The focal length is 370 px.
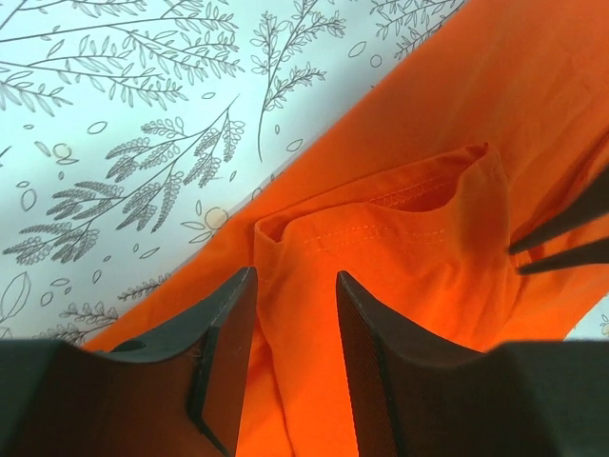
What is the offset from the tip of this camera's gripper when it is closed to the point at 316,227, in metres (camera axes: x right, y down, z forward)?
(0.010, -0.020, 0.027)

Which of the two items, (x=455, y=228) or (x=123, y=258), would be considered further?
(x=455, y=228)

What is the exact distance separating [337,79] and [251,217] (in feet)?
0.256

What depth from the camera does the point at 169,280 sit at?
0.163 meters

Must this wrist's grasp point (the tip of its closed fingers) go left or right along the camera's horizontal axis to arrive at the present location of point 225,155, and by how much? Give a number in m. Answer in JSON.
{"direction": "left", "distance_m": 0.031}

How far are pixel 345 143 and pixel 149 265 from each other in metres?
0.107

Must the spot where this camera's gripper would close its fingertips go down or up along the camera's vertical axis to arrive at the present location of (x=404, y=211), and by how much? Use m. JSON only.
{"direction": "up", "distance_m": 0.027}

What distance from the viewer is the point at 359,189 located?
18.2cm

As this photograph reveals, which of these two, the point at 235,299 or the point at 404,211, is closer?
the point at 235,299

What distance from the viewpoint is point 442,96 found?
0.190 m

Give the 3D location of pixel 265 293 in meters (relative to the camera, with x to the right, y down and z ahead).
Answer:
(-0.015, 0.028, 0.172)

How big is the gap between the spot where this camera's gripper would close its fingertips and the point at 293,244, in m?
0.026

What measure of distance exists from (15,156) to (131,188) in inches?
1.70

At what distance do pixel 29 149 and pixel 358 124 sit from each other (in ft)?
0.462

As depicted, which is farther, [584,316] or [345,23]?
[584,316]

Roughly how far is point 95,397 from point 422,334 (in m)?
0.066

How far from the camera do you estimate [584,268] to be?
0.224 m

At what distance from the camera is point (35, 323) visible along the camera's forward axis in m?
0.157

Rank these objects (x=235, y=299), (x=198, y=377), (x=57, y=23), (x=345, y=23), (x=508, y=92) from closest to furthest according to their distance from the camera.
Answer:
(x=198, y=377), (x=235, y=299), (x=57, y=23), (x=345, y=23), (x=508, y=92)

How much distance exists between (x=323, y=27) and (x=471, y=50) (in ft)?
0.263

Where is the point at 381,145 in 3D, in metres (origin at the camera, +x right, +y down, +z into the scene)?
(0.042, -0.043, 0.185)

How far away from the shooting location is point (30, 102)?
0.465 ft

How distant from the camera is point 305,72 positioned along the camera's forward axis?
173 mm

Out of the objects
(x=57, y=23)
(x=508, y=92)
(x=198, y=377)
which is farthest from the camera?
(x=508, y=92)

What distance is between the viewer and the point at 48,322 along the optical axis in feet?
0.519

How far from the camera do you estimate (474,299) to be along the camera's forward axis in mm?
207

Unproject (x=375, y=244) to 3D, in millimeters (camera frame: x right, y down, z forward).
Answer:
(39, 6, 188)
